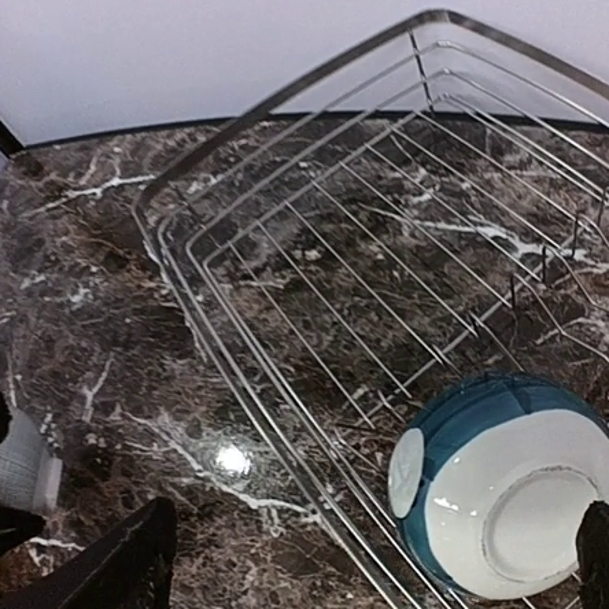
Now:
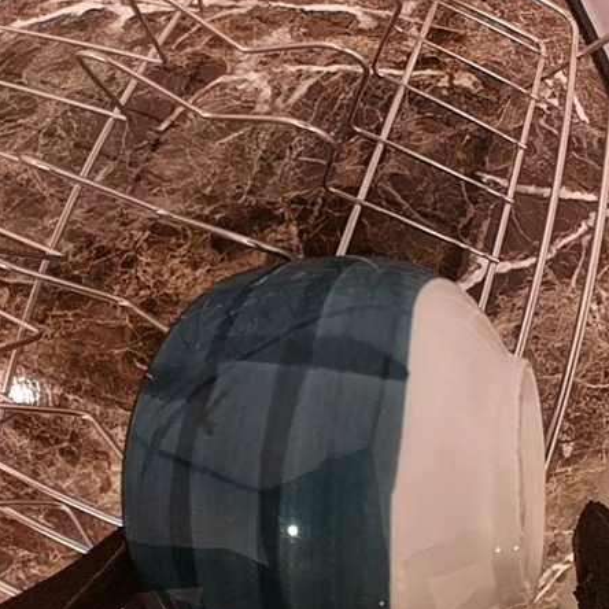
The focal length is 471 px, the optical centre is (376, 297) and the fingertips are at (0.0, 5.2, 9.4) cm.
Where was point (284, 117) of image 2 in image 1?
out of view
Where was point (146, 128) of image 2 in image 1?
[527, 338]
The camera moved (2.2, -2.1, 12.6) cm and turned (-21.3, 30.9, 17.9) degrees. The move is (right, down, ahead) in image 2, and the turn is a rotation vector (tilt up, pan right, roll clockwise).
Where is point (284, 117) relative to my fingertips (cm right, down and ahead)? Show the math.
Match in image 1: out of view, so can't triangulate
Depth ~ 20.6 cm
Right of the camera ~ -4.3 cm
Down from the camera ~ -8.4 cm
From the fingertips = (right, down, depth) - fingertips = (-4.3, -8.4, 20.6) - (0.0, 5.2, 9.4) = (-4.3, -13.6, 11.2) cm
Between the fingers? no
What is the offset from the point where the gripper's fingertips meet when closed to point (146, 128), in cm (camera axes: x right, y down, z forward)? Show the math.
Match in image 1: (527, 338)
Lens distortion: too large to triangulate
Depth ~ 19.0 cm
Right of the camera ~ -10.6 cm
Down from the camera ~ -7.8 cm
From the fingertips = (right, down, depth) - fingertips = (-10.6, -7.8, 19.0) - (0.0, 5.2, 9.4) = (-10.6, -13.0, 9.6) cm
Between the fingers? no
